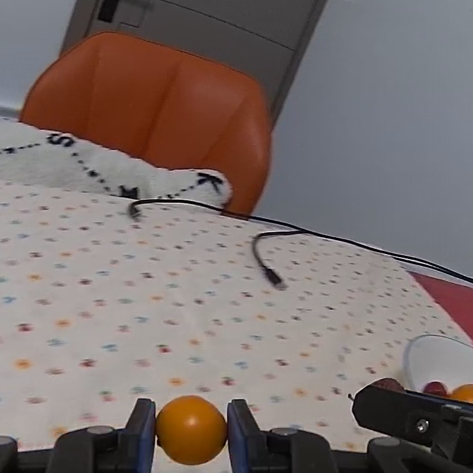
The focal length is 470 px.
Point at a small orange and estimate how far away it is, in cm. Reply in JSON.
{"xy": [189, 423], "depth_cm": 13.9}
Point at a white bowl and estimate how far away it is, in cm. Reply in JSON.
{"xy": [433, 358], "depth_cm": 35.4}
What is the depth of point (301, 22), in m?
1.545
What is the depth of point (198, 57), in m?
0.865
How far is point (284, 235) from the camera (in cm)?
56.2
